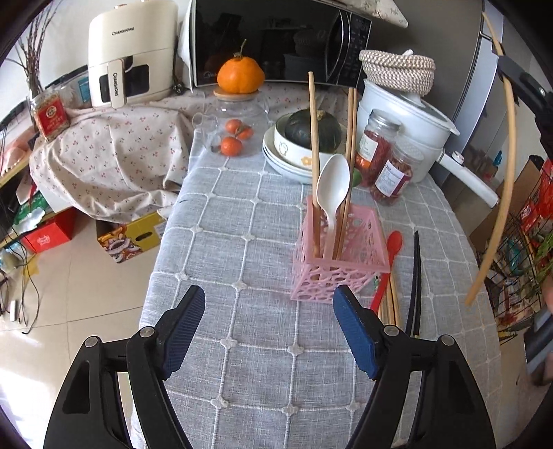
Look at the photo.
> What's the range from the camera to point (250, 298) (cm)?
23.6 centimeters
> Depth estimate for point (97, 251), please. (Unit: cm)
56.9 centimeters
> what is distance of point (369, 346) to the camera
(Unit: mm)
66 millimeters
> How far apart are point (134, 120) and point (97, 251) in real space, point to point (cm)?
49.6 centimeters
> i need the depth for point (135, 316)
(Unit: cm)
47.6 centimeters
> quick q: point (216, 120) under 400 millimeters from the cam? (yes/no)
Yes
